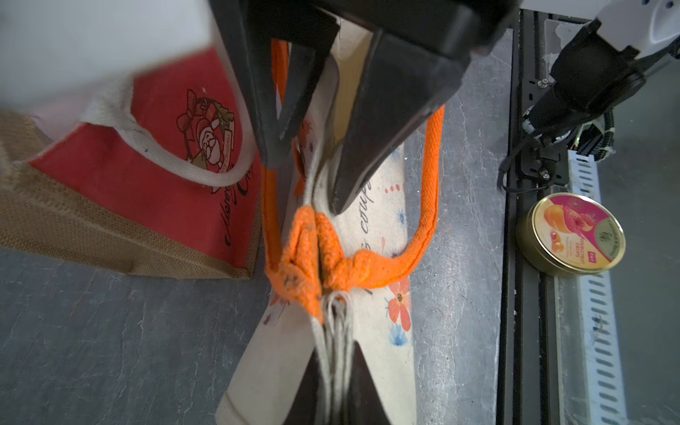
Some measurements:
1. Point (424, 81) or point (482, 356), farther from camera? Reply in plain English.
Point (482, 356) is farther.
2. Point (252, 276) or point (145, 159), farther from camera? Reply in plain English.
Point (252, 276) is farther.
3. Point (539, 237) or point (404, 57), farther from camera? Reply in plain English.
Point (539, 237) is farther.
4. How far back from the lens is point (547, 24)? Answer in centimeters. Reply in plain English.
50.4 cm from the camera.
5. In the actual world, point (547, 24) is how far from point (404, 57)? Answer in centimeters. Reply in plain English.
They're about 70.6 cm apart.
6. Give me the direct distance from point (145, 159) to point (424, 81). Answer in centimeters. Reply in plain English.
Roughly 19.4 cm.
